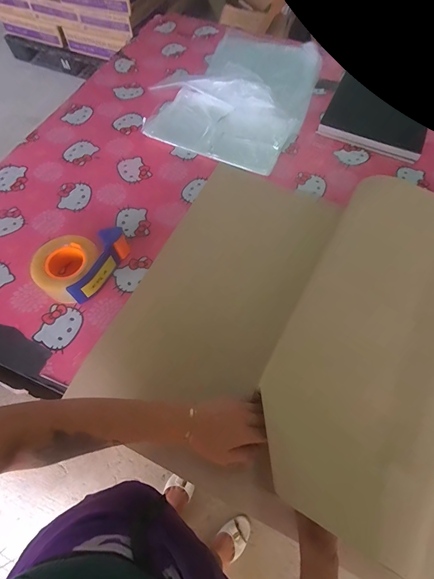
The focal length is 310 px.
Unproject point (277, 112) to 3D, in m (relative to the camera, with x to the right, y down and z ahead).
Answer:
(0.166, -0.481, 0.834)

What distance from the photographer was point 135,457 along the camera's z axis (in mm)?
1241

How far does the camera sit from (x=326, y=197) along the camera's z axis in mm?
727

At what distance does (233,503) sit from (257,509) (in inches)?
35.59

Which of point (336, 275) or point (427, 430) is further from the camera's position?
point (336, 275)

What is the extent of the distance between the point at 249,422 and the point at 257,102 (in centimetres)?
77.2

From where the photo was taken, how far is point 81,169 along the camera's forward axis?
74.9 centimetres

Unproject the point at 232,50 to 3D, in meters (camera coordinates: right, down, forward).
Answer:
(0.049, -0.775, 0.998)

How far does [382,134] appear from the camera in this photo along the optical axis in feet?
2.648

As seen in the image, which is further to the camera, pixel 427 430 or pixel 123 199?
pixel 123 199

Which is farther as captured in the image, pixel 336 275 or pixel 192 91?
pixel 192 91

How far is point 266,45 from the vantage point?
105.1 cm

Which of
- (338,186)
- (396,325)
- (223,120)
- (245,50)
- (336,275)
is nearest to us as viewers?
(396,325)

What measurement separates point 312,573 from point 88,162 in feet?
2.884

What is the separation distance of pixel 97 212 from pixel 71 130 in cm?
32.1

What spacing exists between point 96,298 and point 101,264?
6.7 cm

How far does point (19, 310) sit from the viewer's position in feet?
1.860

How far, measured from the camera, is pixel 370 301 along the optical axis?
1.973ft

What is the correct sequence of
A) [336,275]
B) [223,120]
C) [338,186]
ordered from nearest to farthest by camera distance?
[336,275] < [338,186] < [223,120]

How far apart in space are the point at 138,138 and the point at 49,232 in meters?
0.351

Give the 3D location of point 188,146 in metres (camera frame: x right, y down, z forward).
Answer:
(-0.073, -0.364, 0.783)

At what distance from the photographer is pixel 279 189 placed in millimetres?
719

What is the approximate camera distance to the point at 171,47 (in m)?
1.042
